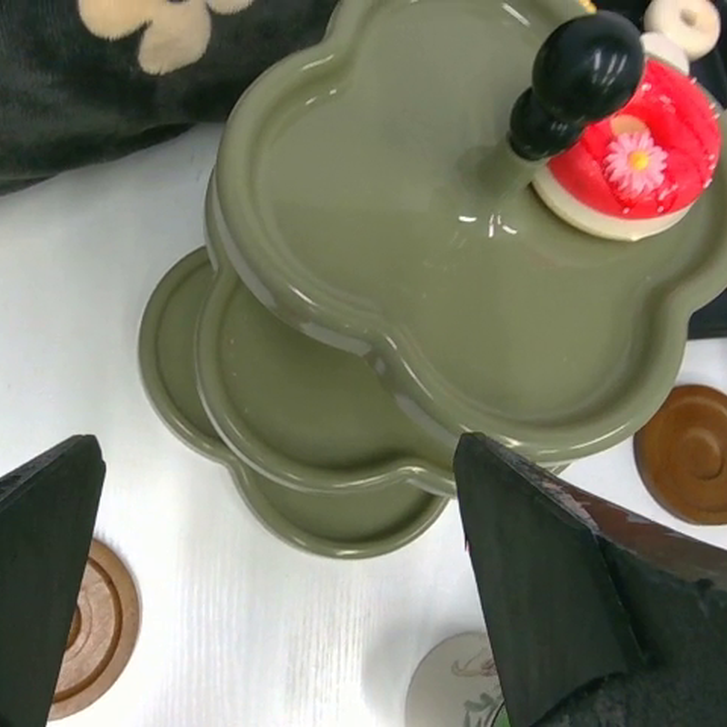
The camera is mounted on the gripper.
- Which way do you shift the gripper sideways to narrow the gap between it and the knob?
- Right.
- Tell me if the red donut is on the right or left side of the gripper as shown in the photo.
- Right.
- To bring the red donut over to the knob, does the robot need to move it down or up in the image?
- Up.
